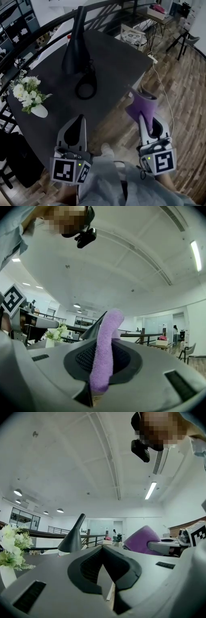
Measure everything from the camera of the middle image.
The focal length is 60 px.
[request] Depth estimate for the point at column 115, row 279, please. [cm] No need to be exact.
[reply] 302 centimetres
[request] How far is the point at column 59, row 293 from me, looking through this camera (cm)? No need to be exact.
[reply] 353 centimetres
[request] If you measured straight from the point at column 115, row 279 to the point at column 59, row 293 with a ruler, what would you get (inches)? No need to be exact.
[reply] 147 inches
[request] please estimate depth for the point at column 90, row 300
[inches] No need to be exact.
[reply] 228 inches
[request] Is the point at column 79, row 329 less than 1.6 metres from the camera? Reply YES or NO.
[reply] YES
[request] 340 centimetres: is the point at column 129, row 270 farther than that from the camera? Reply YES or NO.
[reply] NO
